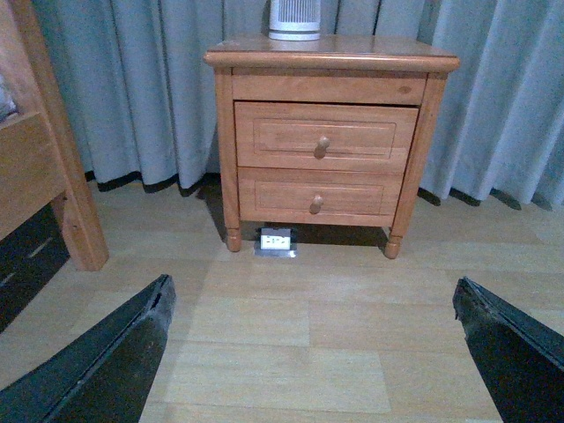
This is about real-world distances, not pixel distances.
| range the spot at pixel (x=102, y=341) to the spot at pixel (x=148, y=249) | 94 cm |
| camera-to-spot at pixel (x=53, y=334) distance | 70 cm |
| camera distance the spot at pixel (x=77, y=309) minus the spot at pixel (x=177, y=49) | -13 cm |
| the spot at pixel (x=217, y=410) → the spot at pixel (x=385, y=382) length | 30 cm |
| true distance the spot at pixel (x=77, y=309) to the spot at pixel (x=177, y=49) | 66 cm |
